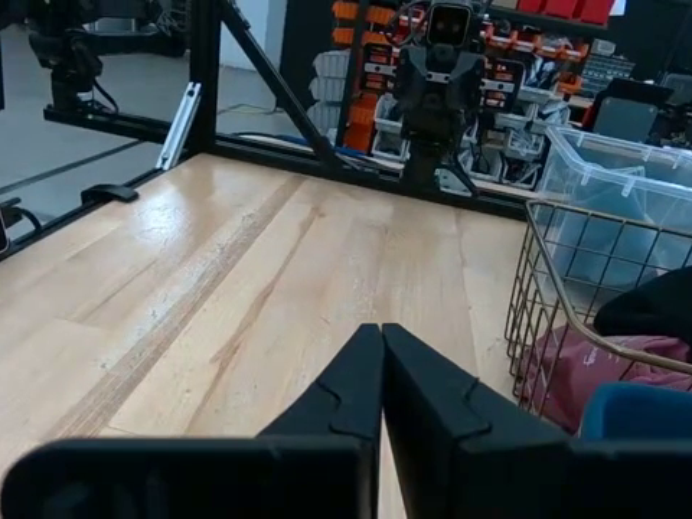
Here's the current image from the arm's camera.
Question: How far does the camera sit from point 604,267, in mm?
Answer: 473 millimeters, roughly.

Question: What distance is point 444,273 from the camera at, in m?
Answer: Roughly 0.529 meters from the viewpoint.

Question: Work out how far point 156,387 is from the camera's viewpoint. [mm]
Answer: That's 304 millimeters.

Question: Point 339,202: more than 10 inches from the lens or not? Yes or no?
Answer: Yes.

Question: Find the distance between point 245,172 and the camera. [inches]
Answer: Looks like 28.3 inches.

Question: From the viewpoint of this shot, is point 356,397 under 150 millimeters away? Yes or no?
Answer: Yes.

